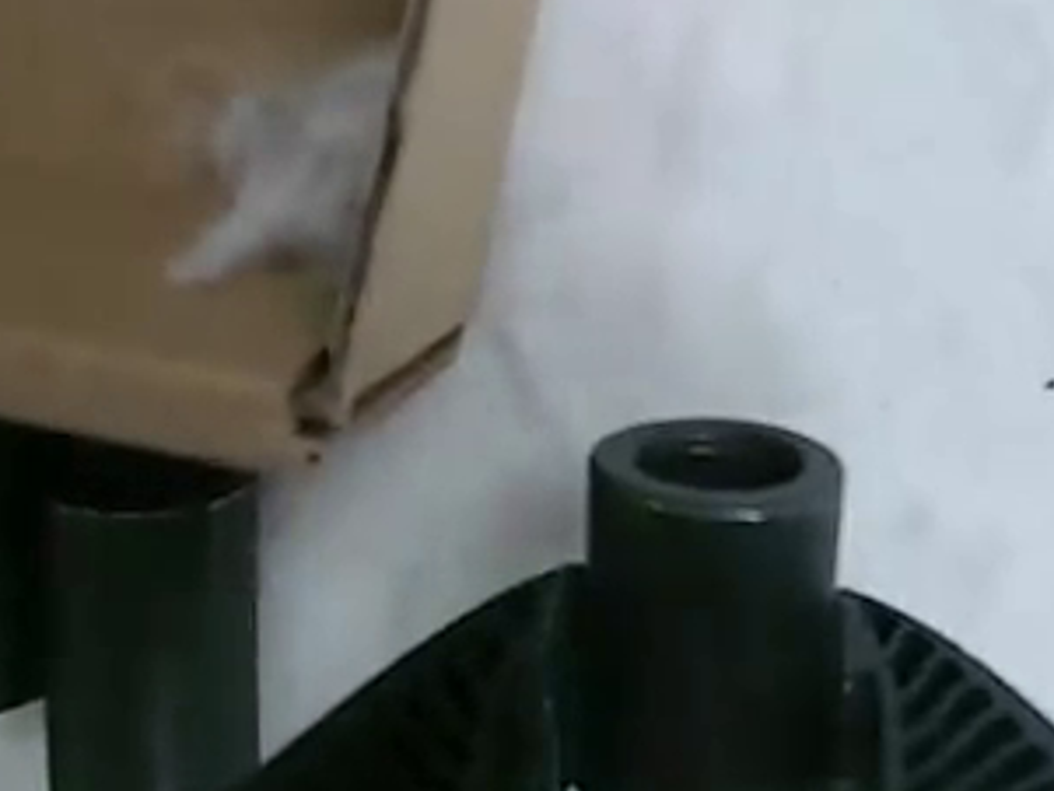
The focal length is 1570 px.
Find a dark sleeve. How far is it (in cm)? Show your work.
Location: (712, 593)
Edges: (583, 666), (843, 697)
Size in pixels = sqrt((843 - 583)^2 + (697 - 666)^2) = 262 px
True size: about 1.9 cm
Depth = focal length * true size / size in pixels = 1570 * 1.9 / 262 = 11.4 cm
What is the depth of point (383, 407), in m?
0.102
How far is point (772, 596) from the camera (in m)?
0.111
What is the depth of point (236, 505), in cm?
12.8
